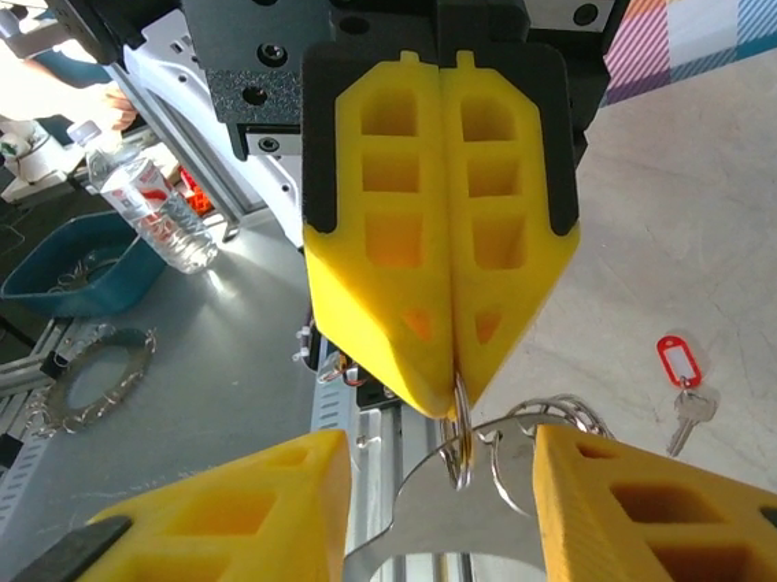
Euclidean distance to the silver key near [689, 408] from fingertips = 0.354 metres
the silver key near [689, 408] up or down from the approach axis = down
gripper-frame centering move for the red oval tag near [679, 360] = right by 0.187 metres; down by 0.182 metres
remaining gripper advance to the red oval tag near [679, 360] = 0.267 metres
